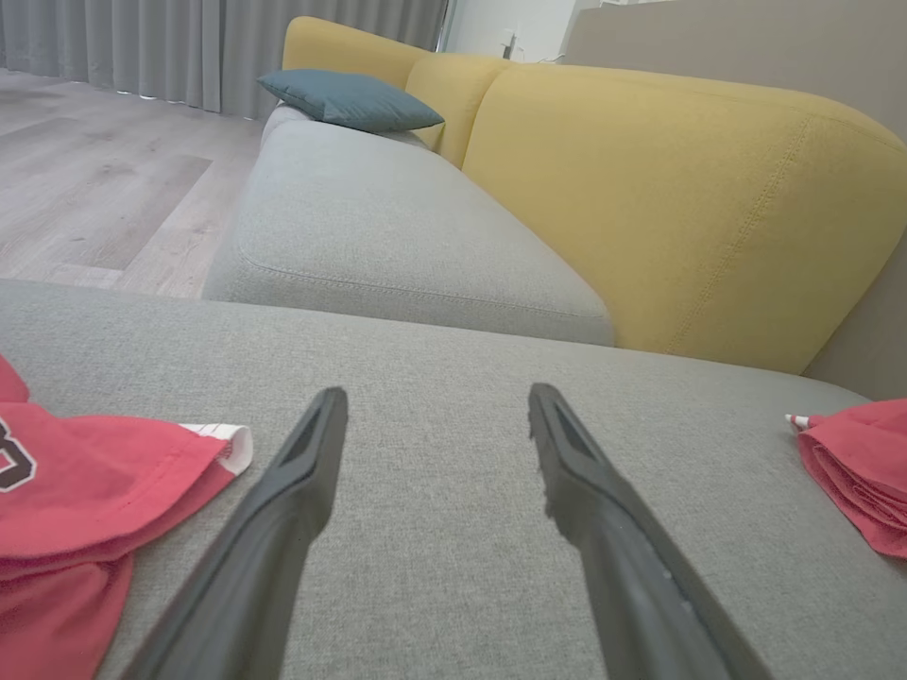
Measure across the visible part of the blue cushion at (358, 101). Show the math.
Actual size ~ 67.1 cm
Edges: (257, 78), (444, 121)
Apparent size = sqrt((444 - 257)**2 + (121 - 78)**2) = 192 px
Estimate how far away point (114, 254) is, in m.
1.116
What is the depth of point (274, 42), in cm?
298.1
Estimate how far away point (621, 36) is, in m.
1.324
